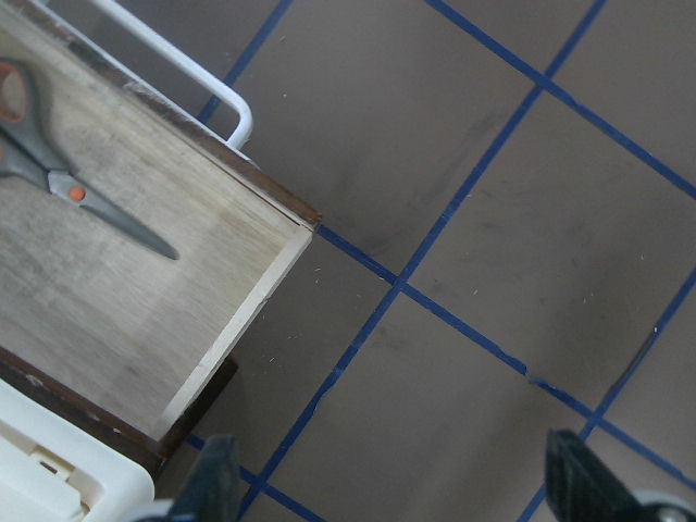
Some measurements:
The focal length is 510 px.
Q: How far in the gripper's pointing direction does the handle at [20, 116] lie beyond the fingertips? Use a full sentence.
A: The approach depth from the fingertips to the handle at [20, 116] is about 0.204 metres.
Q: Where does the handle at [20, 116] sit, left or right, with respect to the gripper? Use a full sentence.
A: For alignment with the handle at [20, 116], the direction of travel is left.
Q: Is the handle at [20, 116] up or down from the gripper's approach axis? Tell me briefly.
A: Move up.
